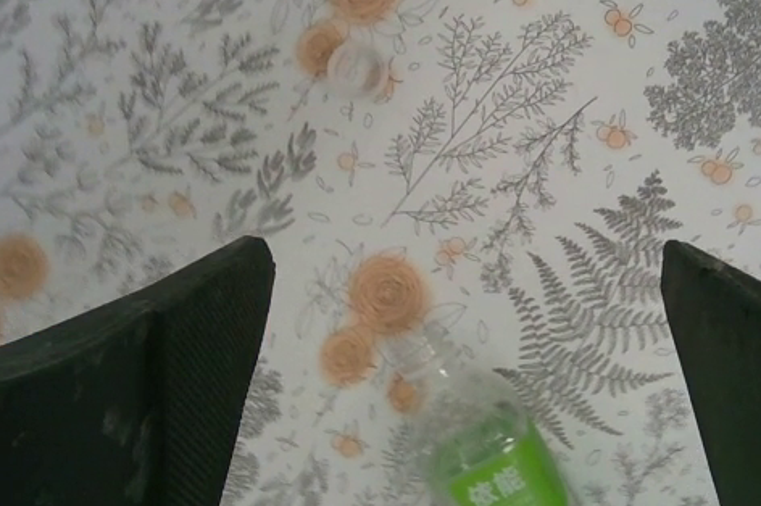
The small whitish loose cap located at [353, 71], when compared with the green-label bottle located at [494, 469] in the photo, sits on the left.
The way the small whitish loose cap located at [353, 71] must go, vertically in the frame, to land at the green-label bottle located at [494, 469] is down.
